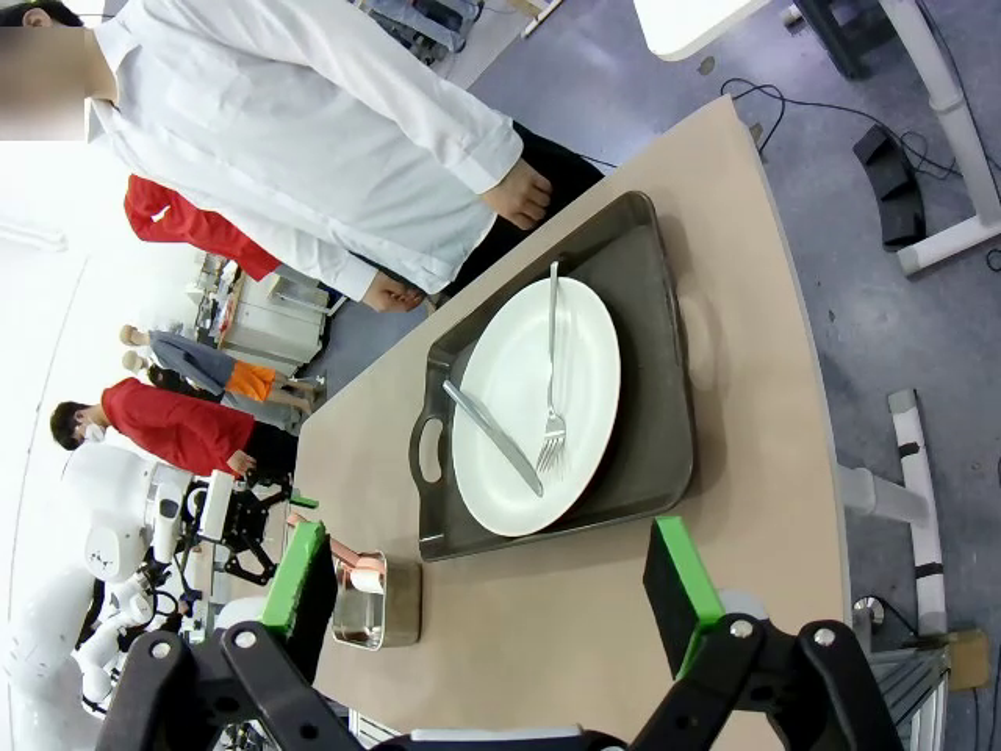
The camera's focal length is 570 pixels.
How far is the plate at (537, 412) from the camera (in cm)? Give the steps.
True size ≈ 25.5 cm
Opposite edges: (498, 535), (574, 280)
Size in the image = √((574 − 498)² + (535 − 280)²) = 266 px
Distance = focal length × true size / size in the image = 570 × 25.5 / 266 = 54.6 cm
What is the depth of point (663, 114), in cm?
172.0
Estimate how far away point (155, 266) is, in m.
4.579
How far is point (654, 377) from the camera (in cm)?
45.0
